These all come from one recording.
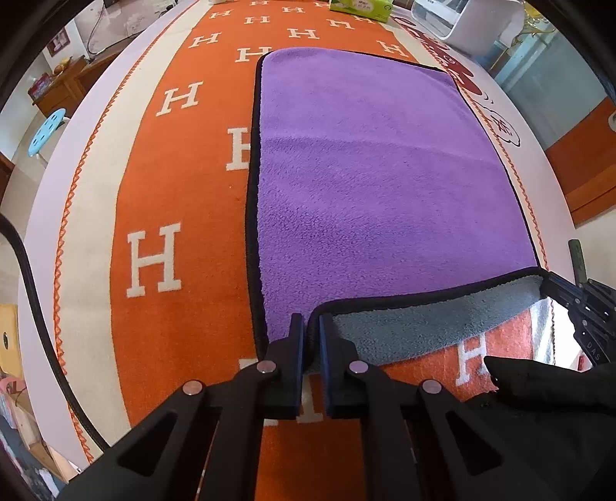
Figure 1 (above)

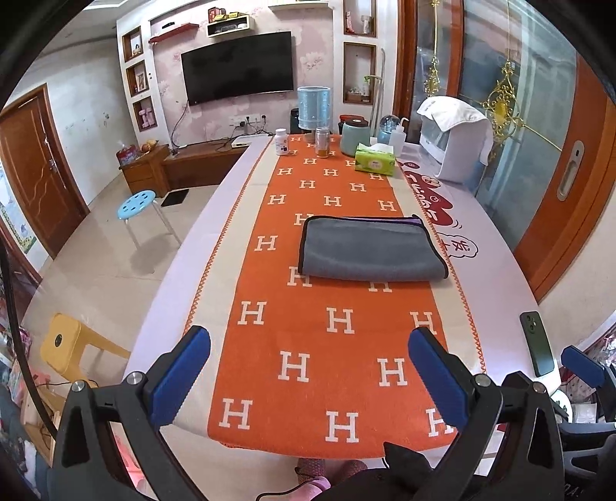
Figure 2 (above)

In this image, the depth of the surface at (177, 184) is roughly 221.5 centimetres.
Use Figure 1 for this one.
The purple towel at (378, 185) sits 16.5 centimetres from the camera.
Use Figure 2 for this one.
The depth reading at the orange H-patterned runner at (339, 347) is 35.3 centimetres.
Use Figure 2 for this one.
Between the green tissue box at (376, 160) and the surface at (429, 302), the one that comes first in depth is the surface at (429, 302).
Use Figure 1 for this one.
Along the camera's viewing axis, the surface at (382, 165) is 17.0 centimetres out.
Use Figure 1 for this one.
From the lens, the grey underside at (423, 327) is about 13.6 centimetres away.
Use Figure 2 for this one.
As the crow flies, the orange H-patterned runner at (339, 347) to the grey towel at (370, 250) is 21.3 centimetres.
